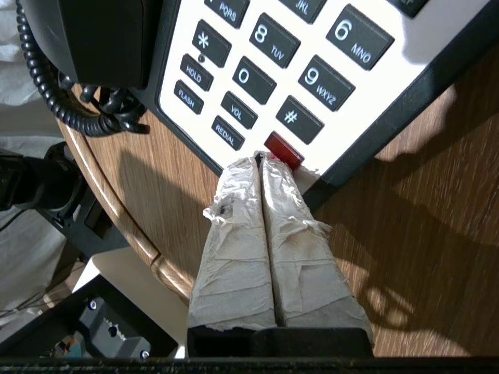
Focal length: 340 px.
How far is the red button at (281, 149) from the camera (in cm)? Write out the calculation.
Actual size: about 1.4 cm
Edges: (268, 137), (299, 166)
Size in the image = sqrt((299 - 268)^2 + (166 - 137)^2) = 42 px
Distance from the camera = focal length * actual size / size in the image = 340 * 1.4 / 42 = 11.3 cm
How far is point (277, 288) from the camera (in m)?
0.077
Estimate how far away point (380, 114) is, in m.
0.088
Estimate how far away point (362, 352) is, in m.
0.063
